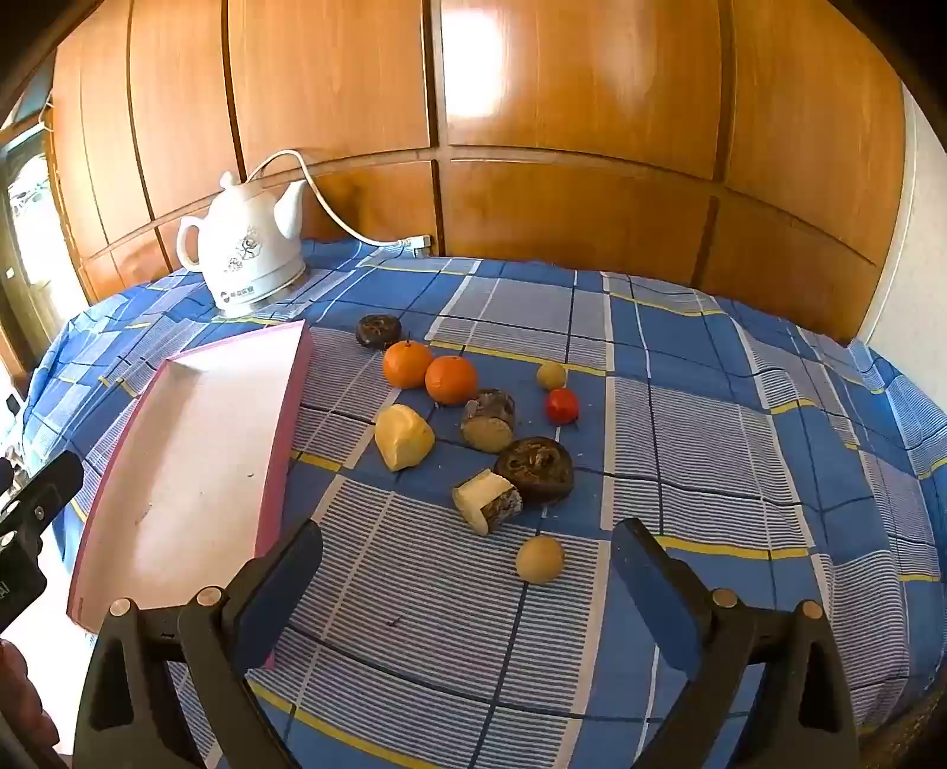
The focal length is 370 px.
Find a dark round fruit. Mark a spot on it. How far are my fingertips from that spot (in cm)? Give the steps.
Where the fingertips would meet: pixel (469, 513), depth ~ 12.9 cm
Dark round fruit: pixel (378, 330), depth ~ 32.3 cm
Ahead = object depth - fingertip depth = 32.3 - 12.9 = 19.4 cm
Right of the fingertips ~ -8.2 cm
Down from the fingertips ~ -11.2 cm
Distance = sqrt(ahead**2 + right**2 + down**2) = sqrt(19.4**2 + (-8.2)**2 + (-11.2)**2) = 23.9 cm
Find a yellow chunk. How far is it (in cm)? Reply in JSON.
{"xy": [403, 437], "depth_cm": 22.4}
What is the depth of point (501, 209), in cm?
45.5
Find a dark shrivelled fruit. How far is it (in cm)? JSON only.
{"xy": [535, 470], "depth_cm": 21.1}
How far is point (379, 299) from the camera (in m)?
0.402
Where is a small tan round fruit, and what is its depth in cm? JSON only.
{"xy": [540, 559], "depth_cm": 17.1}
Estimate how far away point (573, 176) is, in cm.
39.4
